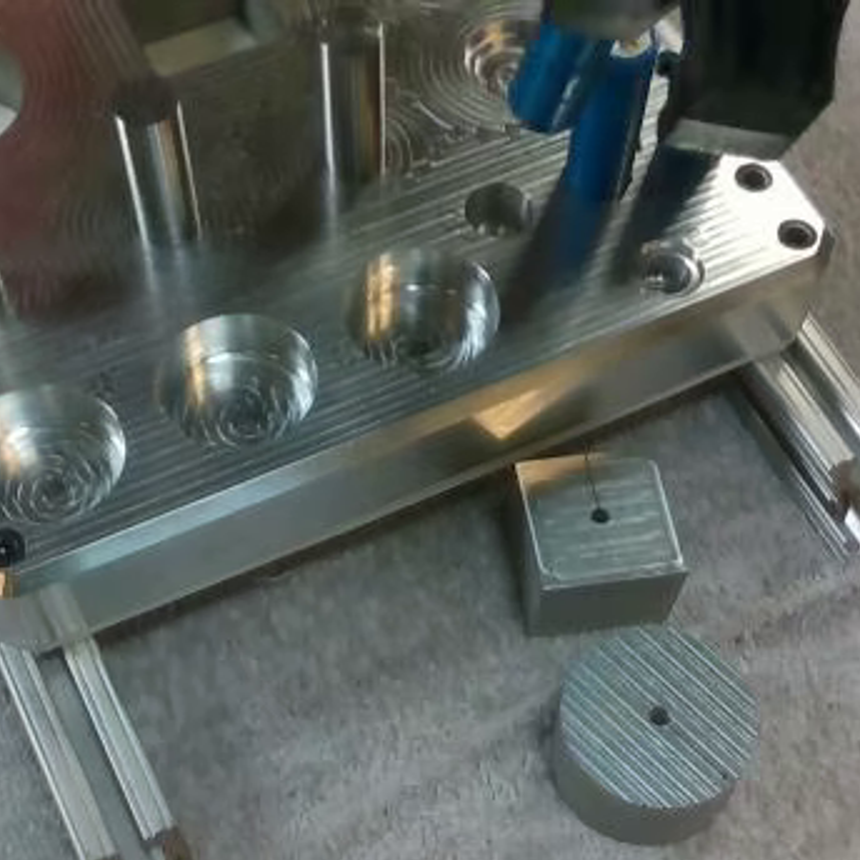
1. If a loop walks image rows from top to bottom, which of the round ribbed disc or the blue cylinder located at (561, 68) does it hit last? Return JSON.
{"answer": "the round ribbed disc"}
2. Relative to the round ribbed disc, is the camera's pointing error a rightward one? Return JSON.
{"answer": "no"}
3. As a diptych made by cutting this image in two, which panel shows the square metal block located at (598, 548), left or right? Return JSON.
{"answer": "right"}
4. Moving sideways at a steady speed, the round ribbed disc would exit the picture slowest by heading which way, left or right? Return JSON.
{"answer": "left"}
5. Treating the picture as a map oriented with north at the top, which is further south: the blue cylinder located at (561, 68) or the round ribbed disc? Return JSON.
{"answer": "the round ribbed disc"}
